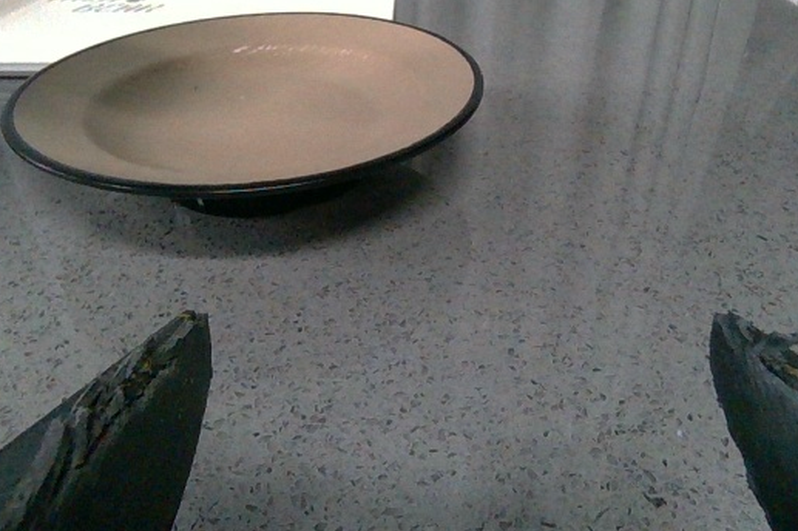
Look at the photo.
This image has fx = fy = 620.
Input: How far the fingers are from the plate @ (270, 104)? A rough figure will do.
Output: approx. 28 centimetres
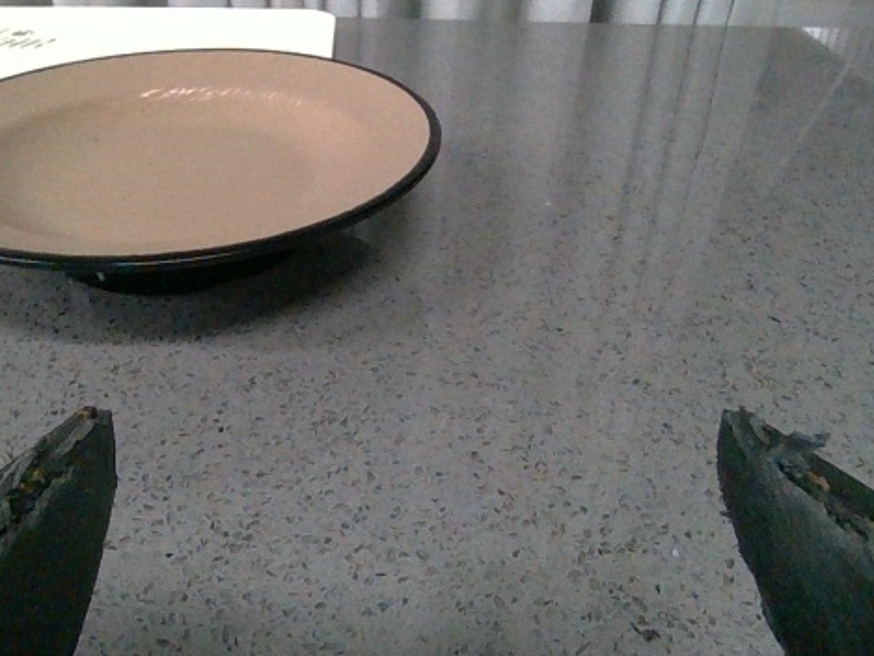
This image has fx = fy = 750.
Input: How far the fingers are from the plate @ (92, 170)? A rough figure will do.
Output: approx. 28 centimetres
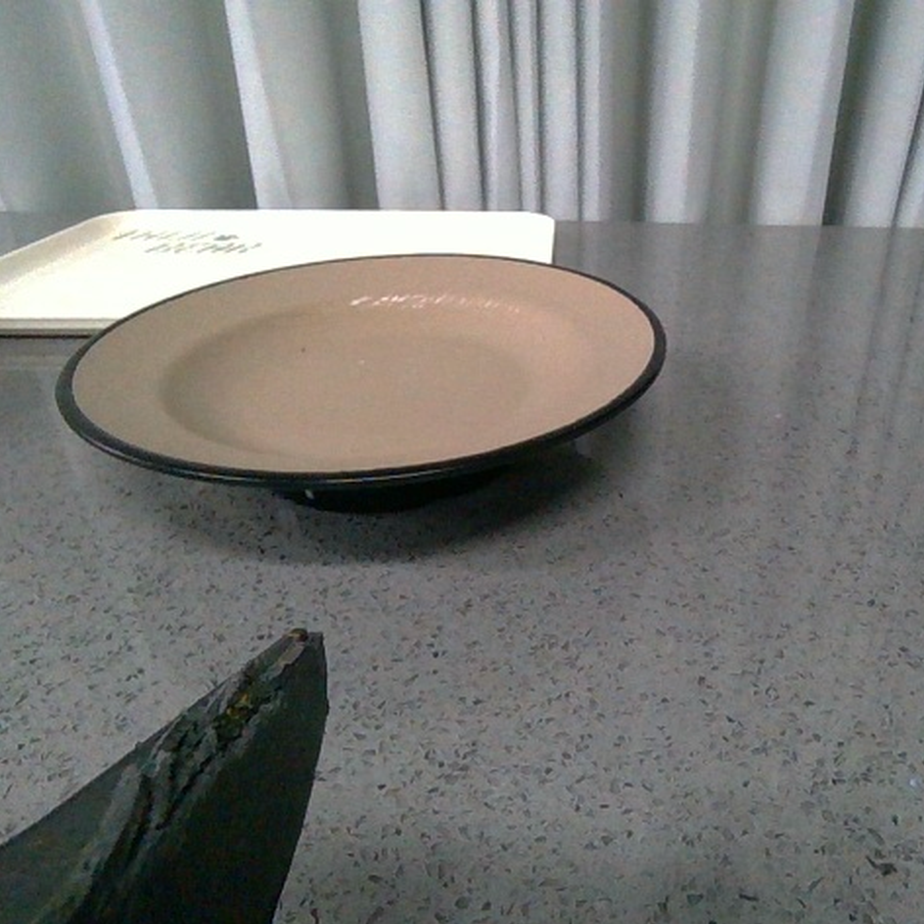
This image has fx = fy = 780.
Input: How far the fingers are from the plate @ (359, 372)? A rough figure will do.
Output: approx. 28 centimetres
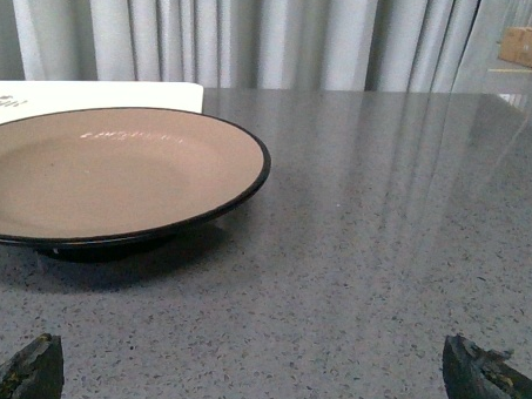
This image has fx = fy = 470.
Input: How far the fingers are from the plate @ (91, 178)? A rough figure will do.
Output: approx. 28 centimetres
